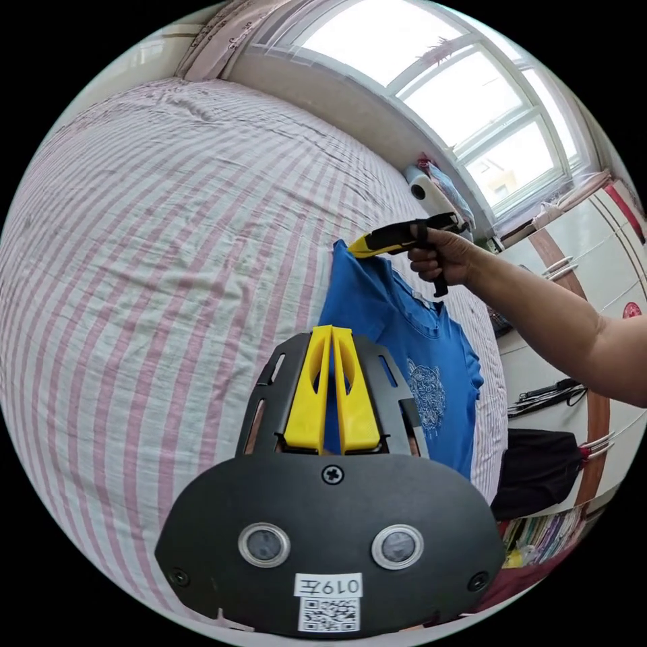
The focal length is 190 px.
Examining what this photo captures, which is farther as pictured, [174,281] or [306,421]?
[174,281]

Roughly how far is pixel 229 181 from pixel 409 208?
811 mm

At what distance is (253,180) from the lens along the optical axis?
0.954 ft

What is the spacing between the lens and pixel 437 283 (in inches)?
11.24

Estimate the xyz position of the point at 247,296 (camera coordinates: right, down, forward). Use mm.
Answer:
(-100, -40, 225)

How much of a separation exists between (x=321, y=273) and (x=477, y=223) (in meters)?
2.299

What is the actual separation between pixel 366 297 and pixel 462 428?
43.2cm

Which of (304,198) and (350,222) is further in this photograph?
(350,222)

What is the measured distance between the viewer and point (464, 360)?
496mm

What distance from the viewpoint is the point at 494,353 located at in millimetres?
796

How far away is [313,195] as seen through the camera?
0.375 meters

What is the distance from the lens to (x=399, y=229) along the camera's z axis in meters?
0.256

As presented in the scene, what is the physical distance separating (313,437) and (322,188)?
1.721 ft

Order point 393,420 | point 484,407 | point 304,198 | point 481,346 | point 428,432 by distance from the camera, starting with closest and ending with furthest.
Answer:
point 393,420
point 428,432
point 304,198
point 484,407
point 481,346

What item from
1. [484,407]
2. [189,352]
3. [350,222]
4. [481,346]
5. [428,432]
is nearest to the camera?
[189,352]

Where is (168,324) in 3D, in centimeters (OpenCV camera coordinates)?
(-17.0, -0.3, 16.2)

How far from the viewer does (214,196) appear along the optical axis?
235mm

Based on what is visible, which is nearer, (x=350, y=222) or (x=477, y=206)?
(x=350, y=222)

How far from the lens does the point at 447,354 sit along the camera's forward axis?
44.1cm

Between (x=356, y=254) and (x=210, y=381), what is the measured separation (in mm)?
304

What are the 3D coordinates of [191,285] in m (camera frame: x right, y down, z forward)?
(-0.160, -0.050, 0.187)

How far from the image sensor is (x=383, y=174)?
77.9 cm

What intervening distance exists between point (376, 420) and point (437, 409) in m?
0.364
